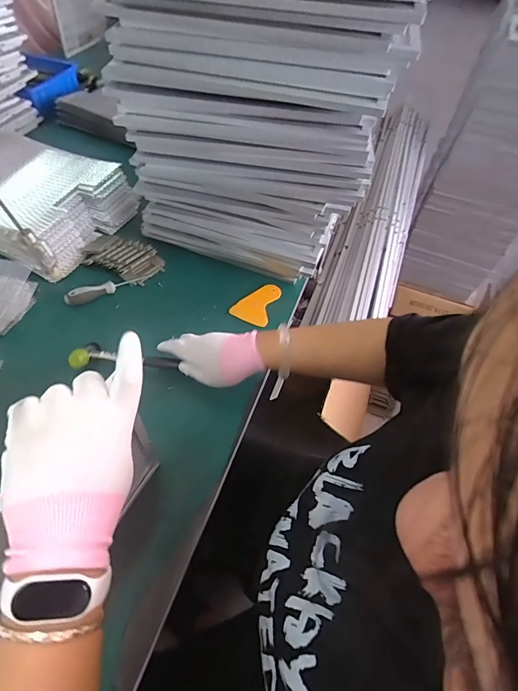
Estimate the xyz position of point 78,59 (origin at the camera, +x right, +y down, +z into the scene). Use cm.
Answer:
(-67.9, -107.8, 134.9)

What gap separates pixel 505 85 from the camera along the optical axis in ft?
3.577

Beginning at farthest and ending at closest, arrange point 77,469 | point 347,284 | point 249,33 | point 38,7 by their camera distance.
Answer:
point 38,7 → point 347,284 → point 249,33 → point 77,469

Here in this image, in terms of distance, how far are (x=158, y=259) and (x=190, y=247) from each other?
6.8 cm

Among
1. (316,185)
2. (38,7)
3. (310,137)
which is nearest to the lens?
(310,137)

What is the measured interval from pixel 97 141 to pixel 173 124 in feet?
2.195

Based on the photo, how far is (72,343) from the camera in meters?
0.648

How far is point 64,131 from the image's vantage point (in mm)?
1005

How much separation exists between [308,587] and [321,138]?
48.9cm

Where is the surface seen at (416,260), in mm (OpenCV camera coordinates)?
(643, -354, 1616)

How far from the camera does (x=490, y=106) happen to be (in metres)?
1.120

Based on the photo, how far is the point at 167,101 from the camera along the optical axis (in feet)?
1.581

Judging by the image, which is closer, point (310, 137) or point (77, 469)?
point (77, 469)

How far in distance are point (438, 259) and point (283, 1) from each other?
1.394 m

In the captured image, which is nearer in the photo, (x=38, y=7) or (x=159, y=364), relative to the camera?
(x=159, y=364)

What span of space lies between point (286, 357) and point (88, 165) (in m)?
0.580

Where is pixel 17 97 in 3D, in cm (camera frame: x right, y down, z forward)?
(-61.8, -63.7, 91.3)

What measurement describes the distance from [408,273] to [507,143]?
1.884 ft

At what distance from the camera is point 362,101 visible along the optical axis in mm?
432

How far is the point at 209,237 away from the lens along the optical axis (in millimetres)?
695

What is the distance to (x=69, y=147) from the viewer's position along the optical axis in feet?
3.337

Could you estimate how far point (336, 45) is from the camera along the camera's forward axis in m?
0.404

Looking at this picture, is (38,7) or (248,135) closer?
(248,135)
